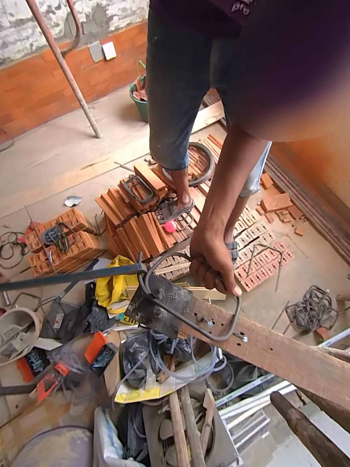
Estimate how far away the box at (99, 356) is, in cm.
97.0
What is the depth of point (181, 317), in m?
0.311
